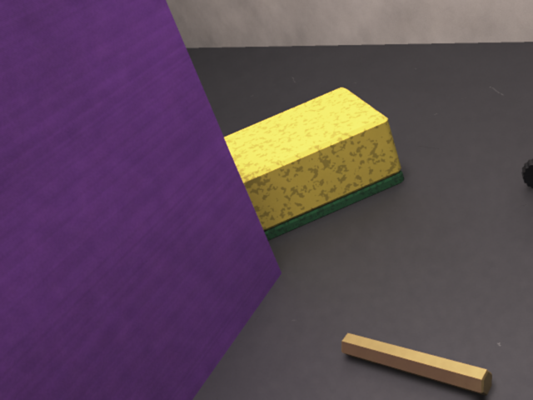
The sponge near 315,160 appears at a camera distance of 0.307 meters.
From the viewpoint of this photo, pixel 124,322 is 0.210 meters away.
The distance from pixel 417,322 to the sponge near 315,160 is 0.107 meters.
